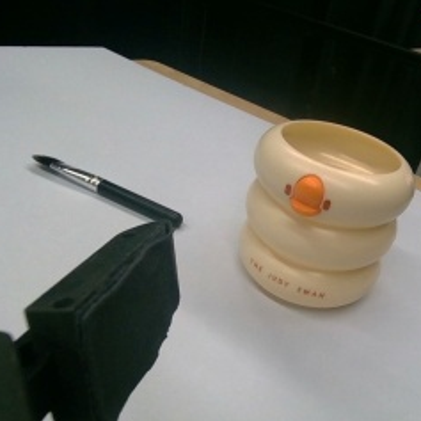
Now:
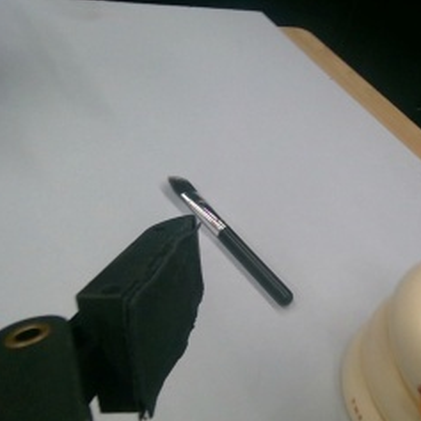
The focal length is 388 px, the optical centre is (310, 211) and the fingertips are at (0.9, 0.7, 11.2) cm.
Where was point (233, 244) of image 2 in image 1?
[115, 192]
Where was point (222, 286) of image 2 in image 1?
[110, 223]
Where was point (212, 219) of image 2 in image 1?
[86, 177]
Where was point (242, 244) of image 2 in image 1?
[124, 190]
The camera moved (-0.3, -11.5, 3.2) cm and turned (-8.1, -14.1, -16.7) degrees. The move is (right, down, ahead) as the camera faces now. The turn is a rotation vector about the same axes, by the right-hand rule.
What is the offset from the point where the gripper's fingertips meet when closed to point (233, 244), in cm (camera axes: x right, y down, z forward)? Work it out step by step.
In image 1: (115, 192)
Lens distortion: small
Corrected for the turn = (115, 192) rotated by (8.1, 14.1, 16.7) degrees = (239, 102)
Shift in y = 102 − 244 = -142 px
Pixels from centre = 102 − 211 = -109 px
Depth = (focal length × move down − pixels from centre × move ahead) ÷ shift = (388 × (-11.5) − (-109) × 3.2) ÷ (-142) = (-4462 − (-348.8)) ÷ (-142) = -4113.2 ÷ (-142) = 29.0 cm
Right of the camera = (x − centre x) × depth ÷ focal length = (233 − 310) × 29.0 ÷ 388 = -5.8 cm
Down from the camera = (y − centre y) × depth ÷ focal length = (244 − 211) × 29.0 ÷ 388 = 2.5 cm
From the fingertips = (right, down, depth) − fingertips = (-5.8, 2.5, 29.0) − (0.9, 0.7, 11.2) = (-6.7, 1.8, 17.8) cm
Between the fingers? no
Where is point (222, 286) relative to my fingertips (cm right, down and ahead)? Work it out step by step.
In image 1: (110, 223)
Lens distortion: small
Corrected for the turn = (110, 223) rotated by (8.1, 14.1, 16.7) degrees = (228, 129)
Shift in y = 129 − 286 = -157 px
Pixels from centre = 129 − 211 = -82 px
Depth = (focal length × move down − pixels from centre × move ahead) ÷ shift = (388 × (-11.5) − (-82) × 3.2) ÷ (-157) = (-4462 − (-262.4)) ÷ (-157) = -4199.6 ÷ (-157) = 26.7 cm
Right of the camera = (x − centre x) × depth ÷ focal length = (222 − 310) × 26.7 ÷ 388 = -6.1 cm
Down from the camera = (y − centre y) × depth ÷ focal length = (286 − 211) × 26.7 ÷ 388 = 5.2 cm
From the fingertips = (right, down, depth) − fingertips = (-6.1, 5.2, 26.7) − (0.9, 0.7, 11.2) = (-7.0, 4.5, 15.5) cm
Between the fingers? no
